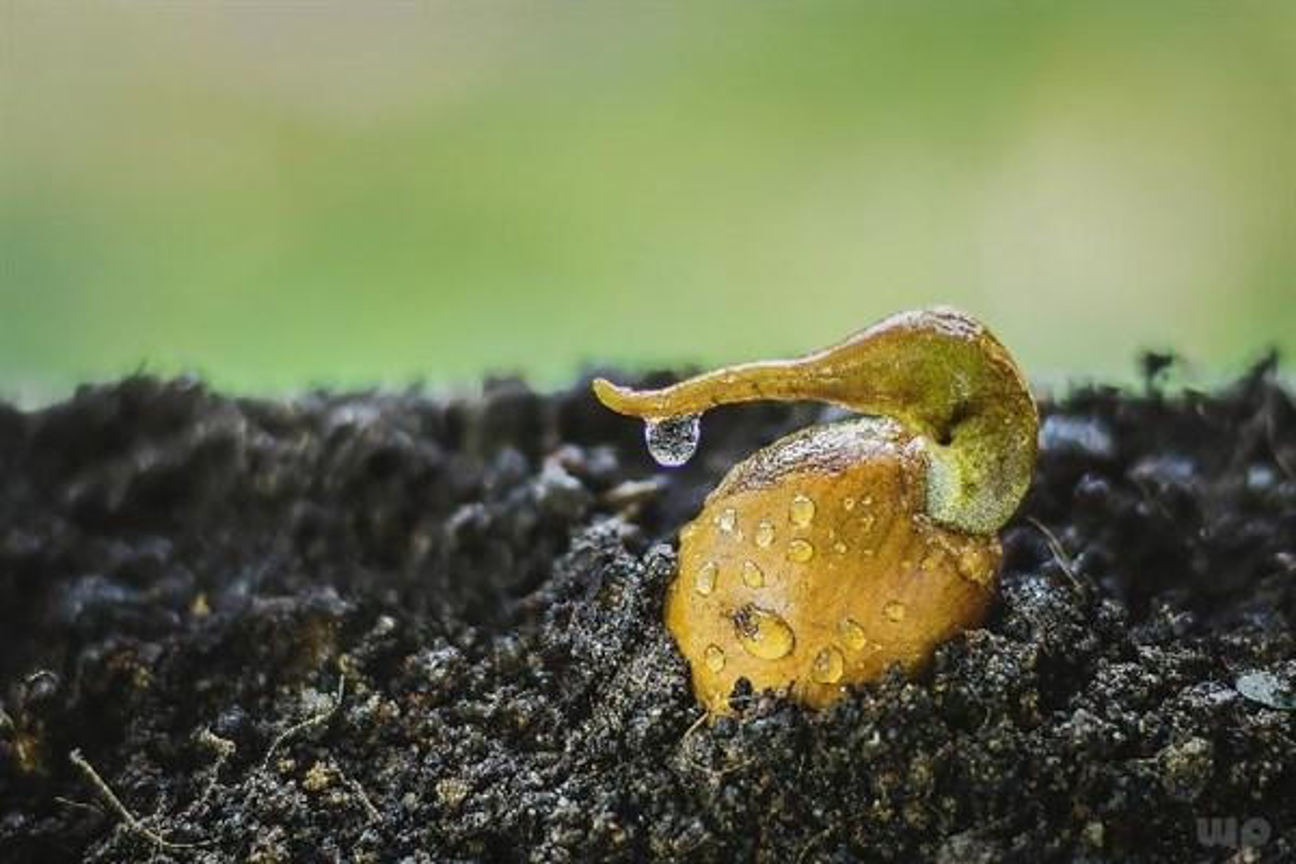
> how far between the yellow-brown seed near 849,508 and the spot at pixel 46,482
Roughly 56 mm.
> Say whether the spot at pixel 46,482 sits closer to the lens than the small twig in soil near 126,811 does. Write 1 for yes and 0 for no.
0
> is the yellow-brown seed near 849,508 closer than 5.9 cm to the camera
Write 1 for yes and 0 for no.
0
